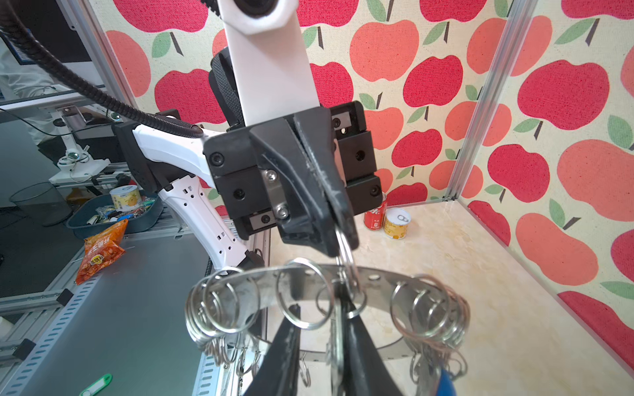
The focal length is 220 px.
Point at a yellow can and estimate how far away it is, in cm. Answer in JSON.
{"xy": [397, 217], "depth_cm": 69.6}
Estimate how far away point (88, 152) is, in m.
1.048
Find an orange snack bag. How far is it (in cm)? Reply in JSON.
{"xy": [102, 248], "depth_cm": 61.4}
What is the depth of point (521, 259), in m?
0.661
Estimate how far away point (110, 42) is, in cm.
50.1
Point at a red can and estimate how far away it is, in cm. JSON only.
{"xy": [373, 217], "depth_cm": 70.7}
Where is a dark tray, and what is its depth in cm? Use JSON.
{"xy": [144, 221], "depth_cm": 73.5}
